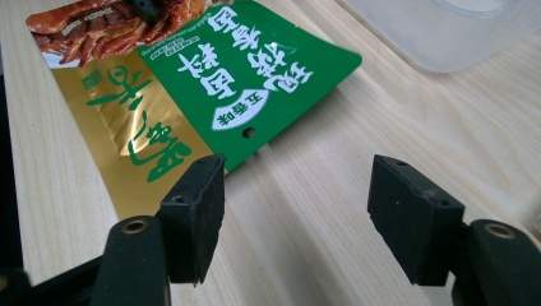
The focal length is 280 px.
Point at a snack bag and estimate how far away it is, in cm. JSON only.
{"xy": [188, 75], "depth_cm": 18.8}
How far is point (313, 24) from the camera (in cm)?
21.8
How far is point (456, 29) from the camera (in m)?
0.149
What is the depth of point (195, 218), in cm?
6.9
